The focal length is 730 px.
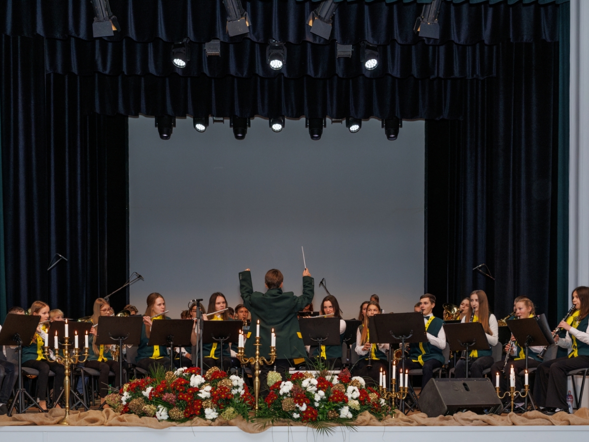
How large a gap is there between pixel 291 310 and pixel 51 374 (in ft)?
7.72

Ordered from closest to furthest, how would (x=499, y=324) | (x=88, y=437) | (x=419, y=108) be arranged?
1. (x=88, y=437)
2. (x=499, y=324)
3. (x=419, y=108)

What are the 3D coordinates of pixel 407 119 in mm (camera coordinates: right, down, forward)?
(1510, -1345, 9757)

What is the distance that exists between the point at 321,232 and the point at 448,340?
4472 millimetres

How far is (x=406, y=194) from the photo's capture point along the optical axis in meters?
10.5

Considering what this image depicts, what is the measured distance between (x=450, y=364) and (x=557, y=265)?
1.46 m

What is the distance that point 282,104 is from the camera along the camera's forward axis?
9.03 m

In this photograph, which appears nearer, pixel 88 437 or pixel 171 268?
pixel 88 437

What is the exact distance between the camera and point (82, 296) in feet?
30.0

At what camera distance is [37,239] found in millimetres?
8077

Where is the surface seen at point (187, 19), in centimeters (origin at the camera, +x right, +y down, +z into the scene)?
(-100, -188, 681)

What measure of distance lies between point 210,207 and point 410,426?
624 cm

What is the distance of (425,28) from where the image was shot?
6670 mm

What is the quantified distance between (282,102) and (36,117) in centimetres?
291

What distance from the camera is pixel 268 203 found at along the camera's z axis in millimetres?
10410

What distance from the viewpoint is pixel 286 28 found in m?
6.88

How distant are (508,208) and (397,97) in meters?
1.96

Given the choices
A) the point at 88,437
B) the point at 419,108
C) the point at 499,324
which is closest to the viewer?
the point at 88,437

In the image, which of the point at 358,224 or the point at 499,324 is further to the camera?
the point at 358,224

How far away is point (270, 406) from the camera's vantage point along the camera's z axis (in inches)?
183

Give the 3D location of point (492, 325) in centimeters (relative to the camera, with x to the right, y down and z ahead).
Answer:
(185, 98, 684)

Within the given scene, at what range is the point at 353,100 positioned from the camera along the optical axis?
9035 mm

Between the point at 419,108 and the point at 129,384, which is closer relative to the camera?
the point at 129,384
